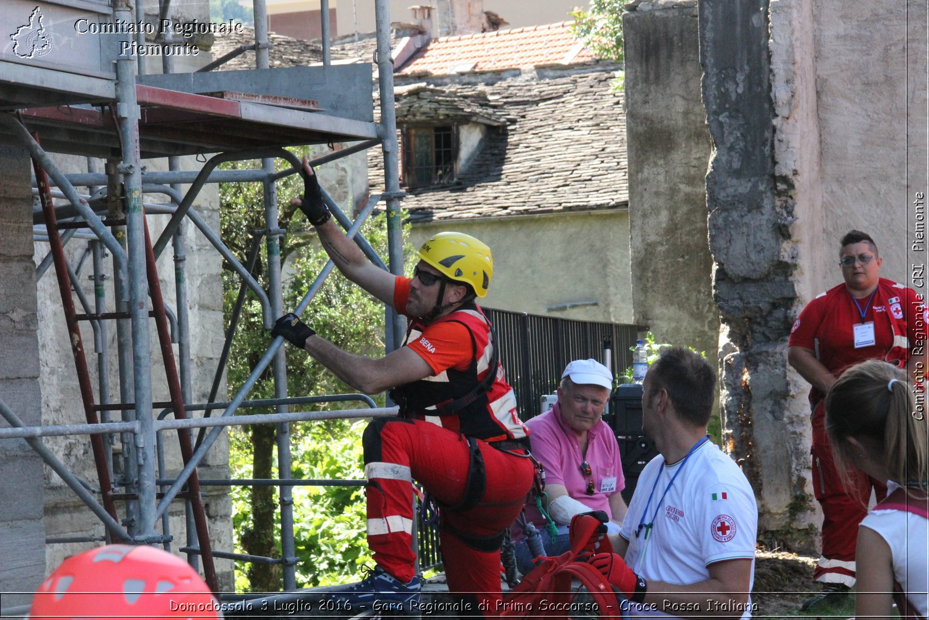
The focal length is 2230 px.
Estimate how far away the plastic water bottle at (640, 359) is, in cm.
1588.3
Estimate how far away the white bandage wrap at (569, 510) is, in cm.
1087.5
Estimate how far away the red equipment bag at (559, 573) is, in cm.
628.9
